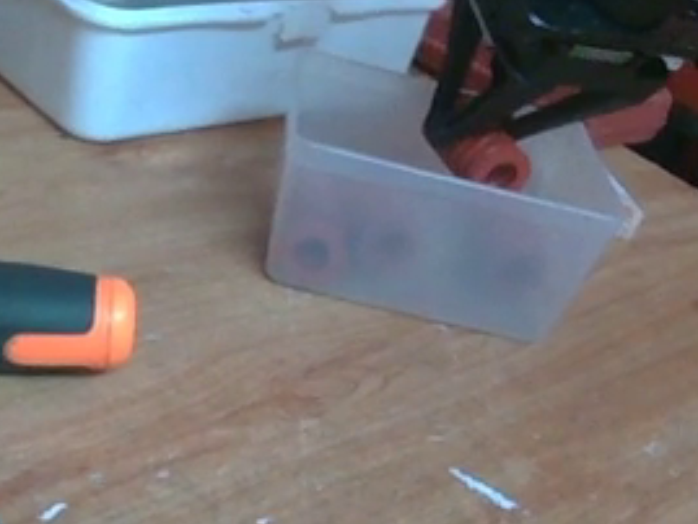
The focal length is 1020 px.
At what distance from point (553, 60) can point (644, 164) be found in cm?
34.0

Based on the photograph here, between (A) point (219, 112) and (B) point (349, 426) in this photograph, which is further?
(A) point (219, 112)

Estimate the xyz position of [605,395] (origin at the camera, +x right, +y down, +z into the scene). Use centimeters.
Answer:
(11.1, 5.9, 45.5)

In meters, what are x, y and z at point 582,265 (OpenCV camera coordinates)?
(0.097, 0.003, 0.443)

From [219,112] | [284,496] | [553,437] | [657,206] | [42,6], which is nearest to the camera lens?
[284,496]

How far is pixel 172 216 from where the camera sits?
0.48 meters

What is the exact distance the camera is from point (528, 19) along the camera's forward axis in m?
0.39

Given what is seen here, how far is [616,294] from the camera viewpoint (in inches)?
21.32

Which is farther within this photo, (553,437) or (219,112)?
(219,112)

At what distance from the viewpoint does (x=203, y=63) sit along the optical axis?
1.753 ft

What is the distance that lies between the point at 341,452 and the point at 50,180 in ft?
0.68

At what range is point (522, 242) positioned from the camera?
1.426ft

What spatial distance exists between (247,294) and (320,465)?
0.351 feet

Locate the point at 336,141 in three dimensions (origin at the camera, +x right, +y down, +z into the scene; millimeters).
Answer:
(-8, -59, 518)

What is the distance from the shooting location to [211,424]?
1.183 ft

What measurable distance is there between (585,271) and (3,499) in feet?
0.86

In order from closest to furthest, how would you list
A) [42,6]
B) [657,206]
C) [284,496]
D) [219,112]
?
[284,496] < [42,6] < [219,112] < [657,206]

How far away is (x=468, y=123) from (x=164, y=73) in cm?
16.2

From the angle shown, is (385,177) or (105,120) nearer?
(385,177)

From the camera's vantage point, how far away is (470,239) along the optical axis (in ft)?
1.42

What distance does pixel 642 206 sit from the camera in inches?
25.76

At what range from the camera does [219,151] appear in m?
0.55

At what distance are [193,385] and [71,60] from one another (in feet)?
0.66
